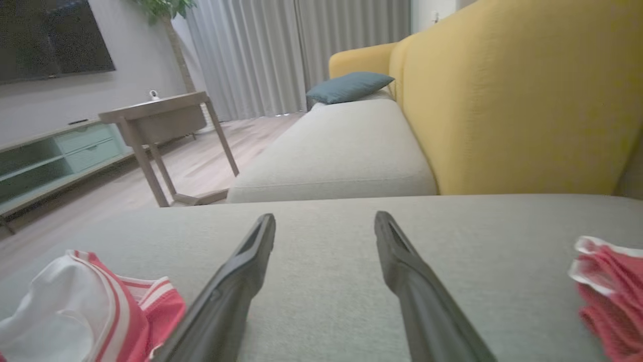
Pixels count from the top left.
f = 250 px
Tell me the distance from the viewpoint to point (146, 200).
156.8 cm

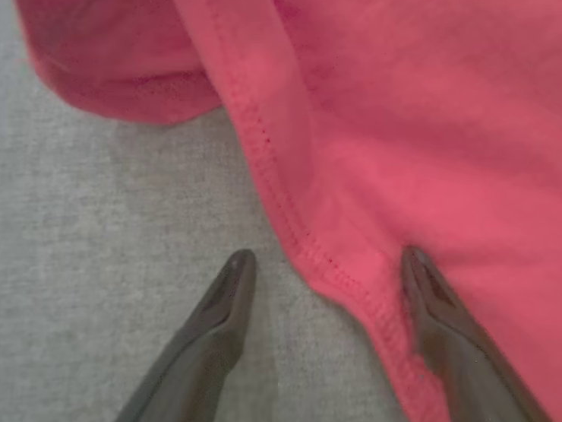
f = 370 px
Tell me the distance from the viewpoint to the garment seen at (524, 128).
10.3 cm

